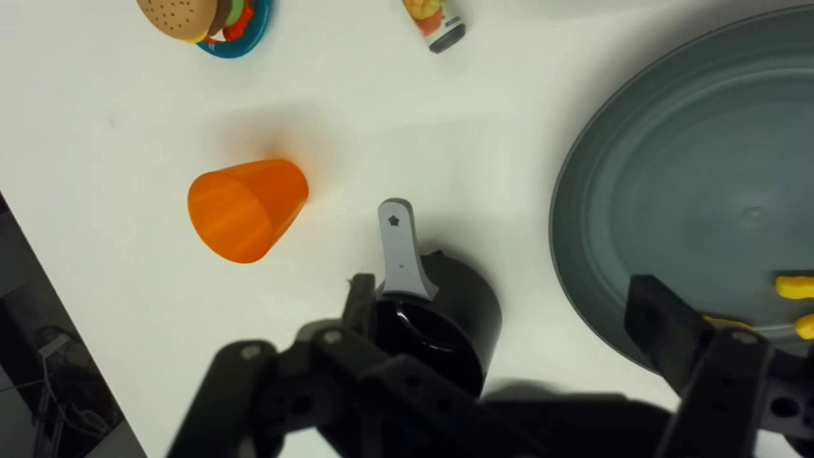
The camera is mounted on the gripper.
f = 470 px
The 3D distance between the small can seen at (445, 20) and the orange cup seen at (233, 224) comes to 25 cm.
The orange cup seen at (233, 224) is approximately 9 cm in width.
